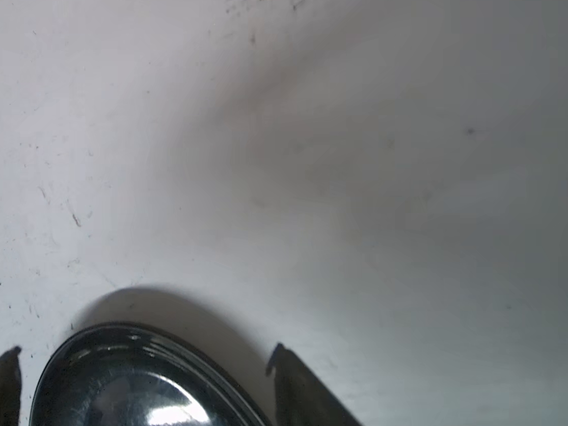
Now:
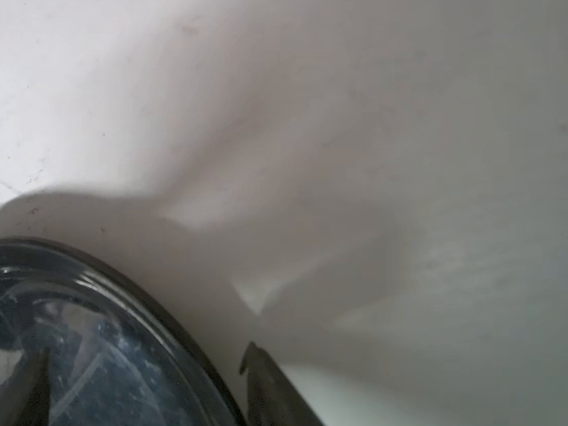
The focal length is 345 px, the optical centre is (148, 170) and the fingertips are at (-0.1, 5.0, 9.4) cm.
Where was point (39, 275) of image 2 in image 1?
[135, 355]
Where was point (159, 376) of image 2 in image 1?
out of view
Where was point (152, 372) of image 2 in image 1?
out of view
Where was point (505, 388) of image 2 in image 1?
out of view
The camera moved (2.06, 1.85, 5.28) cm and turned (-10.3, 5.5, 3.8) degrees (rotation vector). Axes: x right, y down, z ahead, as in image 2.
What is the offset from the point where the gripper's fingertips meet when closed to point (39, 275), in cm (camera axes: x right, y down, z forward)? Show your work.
Same point in image 1: (135, 355)
Lens distortion: small
With the camera's turn undone = (135, 355) rotated by (10.3, -5.5, -3.8) degrees = (113, 284)
Shift in x = 113 - 39 = 74 px
Pixels from centre = 113 - 148 = -35 px
Depth = (focal length · move right - pixels from centre · move ahead) / shift = (345 · 2.06 - (-35) · 5.28) / 74 = (710.7 - (-184.8)) / 74 = 895.5 / 74 = 12.1 cm
Right of the camera ≈ -3.8 cm
Down from the camera ≈ 3.5 cm
From the fingertips = (right, down, depth) - fingertips = (-3.8, 3.5, 12.1) - (-0.1, 5.0, 9.4) = (-3.7, -1.5, 2.7) cm
Between the fingers? no
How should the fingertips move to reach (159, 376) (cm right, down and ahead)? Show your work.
Same point in image 1: out of view, so can't triangulate
Depth ≈ 10.2 cm
Right of the camera ≈ 0.3 cm
Down from the camera ≈ 5.7 cm
From the fingertips = (right, down, depth) - fingertips = (0.3, 5.7, 10.2) - (-0.1, 5.0, 9.4) = (0.4, 0.7, 0.8) cm
Between the fingers? yes
